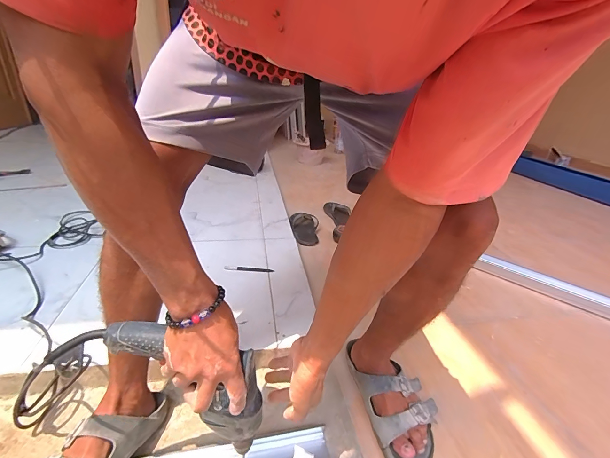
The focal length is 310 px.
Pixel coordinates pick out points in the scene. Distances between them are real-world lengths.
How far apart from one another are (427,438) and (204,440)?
390 mm

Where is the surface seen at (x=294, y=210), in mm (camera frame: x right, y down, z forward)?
(-51, -89, 1504)

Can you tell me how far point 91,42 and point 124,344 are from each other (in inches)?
12.19

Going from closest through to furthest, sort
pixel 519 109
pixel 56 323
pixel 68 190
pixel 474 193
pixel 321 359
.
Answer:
pixel 519 109 < pixel 474 193 < pixel 321 359 < pixel 56 323 < pixel 68 190

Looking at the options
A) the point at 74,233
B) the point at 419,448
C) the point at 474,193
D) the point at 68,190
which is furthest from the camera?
the point at 68,190

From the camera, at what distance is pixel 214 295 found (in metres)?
0.353

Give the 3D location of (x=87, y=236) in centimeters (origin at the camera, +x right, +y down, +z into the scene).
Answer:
(-70.9, 2.4, 101.9)

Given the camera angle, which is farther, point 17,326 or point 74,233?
point 74,233

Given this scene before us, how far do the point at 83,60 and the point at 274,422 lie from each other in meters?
0.597

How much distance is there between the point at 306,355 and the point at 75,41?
1.256 ft

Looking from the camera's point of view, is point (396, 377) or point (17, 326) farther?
point (17, 326)

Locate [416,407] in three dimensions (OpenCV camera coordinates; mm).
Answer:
(201, 322, 563)

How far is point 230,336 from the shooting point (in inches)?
14.15

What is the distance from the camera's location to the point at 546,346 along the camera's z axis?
2.516ft

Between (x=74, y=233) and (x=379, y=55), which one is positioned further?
(x=74, y=233)

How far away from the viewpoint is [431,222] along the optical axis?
302mm

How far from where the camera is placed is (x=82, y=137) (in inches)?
9.18

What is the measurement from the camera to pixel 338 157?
235.9 cm

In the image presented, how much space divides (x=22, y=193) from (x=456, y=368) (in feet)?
5.626

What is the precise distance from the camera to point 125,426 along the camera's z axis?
0.491m

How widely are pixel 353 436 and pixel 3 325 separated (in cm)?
77.6

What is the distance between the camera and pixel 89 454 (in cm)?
44.2

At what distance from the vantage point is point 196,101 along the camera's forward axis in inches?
16.53
